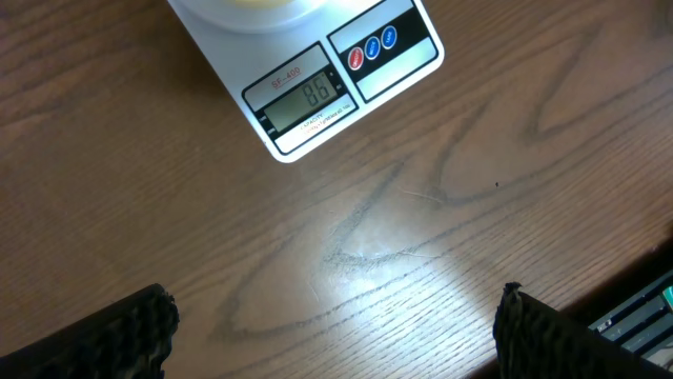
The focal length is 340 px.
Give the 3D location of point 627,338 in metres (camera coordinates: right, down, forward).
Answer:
(0.254, 0.131, 0.299)

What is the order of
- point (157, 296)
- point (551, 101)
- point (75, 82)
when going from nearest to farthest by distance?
point (157, 296)
point (75, 82)
point (551, 101)

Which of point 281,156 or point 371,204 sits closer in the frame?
point 281,156

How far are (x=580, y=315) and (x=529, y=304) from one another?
0.29 m

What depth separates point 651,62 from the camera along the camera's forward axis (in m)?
0.28

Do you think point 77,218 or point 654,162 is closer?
point 77,218

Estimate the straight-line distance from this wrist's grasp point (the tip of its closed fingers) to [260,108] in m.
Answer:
0.18

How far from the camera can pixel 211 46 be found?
228 millimetres

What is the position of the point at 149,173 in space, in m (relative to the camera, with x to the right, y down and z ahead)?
(-0.147, -0.013, 0.262)

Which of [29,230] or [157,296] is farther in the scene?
[29,230]

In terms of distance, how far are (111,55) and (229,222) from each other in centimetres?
15.1

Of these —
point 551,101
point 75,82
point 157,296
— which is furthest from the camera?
point 551,101

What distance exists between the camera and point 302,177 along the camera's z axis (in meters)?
0.27

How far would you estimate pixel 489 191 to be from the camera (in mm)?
285

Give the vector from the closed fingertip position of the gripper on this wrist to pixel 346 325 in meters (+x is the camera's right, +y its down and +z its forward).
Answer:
(0.007, 0.081, 0.193)

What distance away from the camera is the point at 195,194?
0.27 m

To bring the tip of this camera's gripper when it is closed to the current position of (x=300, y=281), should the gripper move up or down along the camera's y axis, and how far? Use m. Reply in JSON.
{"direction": "down", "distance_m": 0.042}

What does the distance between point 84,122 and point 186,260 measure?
129 mm

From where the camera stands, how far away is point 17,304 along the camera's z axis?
26.5 centimetres

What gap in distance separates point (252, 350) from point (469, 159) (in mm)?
240

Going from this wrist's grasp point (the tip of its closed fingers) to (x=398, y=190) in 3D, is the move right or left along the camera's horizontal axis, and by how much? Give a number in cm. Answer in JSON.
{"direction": "right", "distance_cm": 4.9}

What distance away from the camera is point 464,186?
283mm

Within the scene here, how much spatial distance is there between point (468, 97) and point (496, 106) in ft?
0.08

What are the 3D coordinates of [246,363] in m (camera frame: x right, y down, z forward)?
(-0.078, 0.146, 0.285)

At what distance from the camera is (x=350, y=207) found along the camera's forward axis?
0.912 feet

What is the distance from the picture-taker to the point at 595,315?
0.30 metres

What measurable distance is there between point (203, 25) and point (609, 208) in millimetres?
356
